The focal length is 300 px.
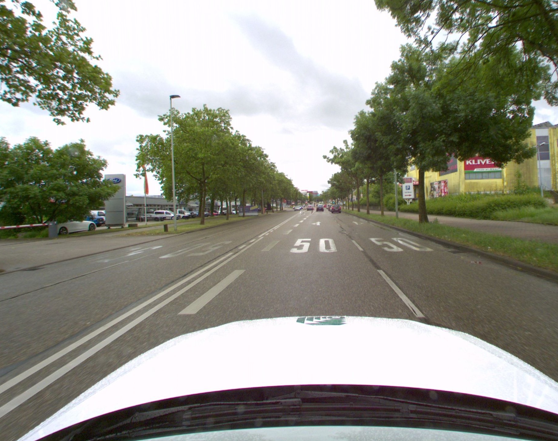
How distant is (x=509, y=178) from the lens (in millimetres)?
40831

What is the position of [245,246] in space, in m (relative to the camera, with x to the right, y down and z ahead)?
(-1.20, 0.96, 11.60)

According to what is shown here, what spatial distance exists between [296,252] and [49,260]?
9347 mm

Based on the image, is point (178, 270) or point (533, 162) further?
point (533, 162)

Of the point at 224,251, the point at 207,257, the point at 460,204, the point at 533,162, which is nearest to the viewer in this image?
the point at 207,257

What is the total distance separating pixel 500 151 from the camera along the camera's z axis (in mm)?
12931

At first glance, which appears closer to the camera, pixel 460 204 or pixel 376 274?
pixel 376 274

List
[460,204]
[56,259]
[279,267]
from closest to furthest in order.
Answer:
[279,267], [56,259], [460,204]

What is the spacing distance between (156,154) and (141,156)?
145 cm

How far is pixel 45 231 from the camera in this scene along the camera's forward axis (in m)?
21.3

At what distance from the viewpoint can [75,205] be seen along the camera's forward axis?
21.4m

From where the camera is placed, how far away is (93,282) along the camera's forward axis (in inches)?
293

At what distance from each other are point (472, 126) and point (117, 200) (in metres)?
27.2

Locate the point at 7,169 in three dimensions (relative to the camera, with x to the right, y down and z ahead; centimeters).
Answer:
(-1742, -336, 2167)

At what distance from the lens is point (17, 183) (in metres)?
20.7

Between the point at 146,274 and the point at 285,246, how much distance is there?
4.90 metres

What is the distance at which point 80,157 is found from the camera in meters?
23.2

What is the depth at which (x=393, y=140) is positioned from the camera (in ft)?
47.0

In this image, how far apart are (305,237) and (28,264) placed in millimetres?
10192

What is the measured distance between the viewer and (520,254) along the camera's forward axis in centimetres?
669

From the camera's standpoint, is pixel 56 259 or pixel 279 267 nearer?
pixel 279 267

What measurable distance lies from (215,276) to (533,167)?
53.1 meters

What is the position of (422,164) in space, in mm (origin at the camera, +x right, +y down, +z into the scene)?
(6757, -2597, 13051)
